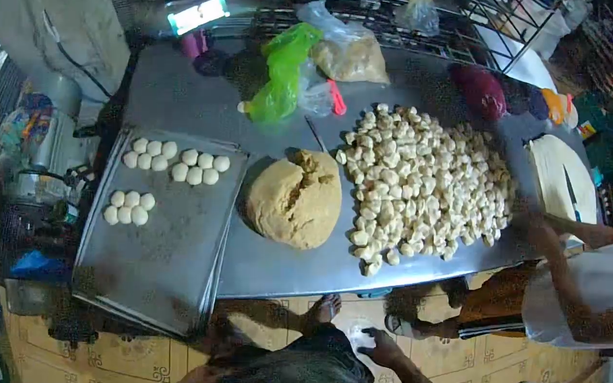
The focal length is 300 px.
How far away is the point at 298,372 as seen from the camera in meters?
0.434

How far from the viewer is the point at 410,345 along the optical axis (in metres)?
1.306

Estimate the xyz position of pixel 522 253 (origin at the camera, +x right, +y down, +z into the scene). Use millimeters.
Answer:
(698, 189, 747)

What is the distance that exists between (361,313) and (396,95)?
103.2 cm

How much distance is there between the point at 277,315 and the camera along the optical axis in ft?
4.398

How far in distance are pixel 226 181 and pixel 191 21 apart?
1.404 feet

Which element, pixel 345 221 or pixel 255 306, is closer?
pixel 345 221

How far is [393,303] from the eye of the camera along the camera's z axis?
4.757 ft

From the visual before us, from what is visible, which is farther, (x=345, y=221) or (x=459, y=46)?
(x=459, y=46)

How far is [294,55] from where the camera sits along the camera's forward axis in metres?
0.734

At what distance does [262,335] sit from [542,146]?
5.003ft

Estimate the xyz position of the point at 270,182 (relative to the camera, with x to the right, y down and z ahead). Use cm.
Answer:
(-8.2, -2.1, 67.9)

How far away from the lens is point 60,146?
1.849 feet

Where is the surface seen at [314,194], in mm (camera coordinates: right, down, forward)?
(19, 6, 673)

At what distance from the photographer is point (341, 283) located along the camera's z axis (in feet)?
2.253

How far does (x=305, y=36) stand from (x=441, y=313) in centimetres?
143.1

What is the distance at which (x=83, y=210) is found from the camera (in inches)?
25.92

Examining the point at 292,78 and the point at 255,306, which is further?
the point at 255,306

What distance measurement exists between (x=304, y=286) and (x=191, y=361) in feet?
3.132

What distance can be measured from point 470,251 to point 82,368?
1.839 m

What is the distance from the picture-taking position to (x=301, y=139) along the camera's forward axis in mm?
798
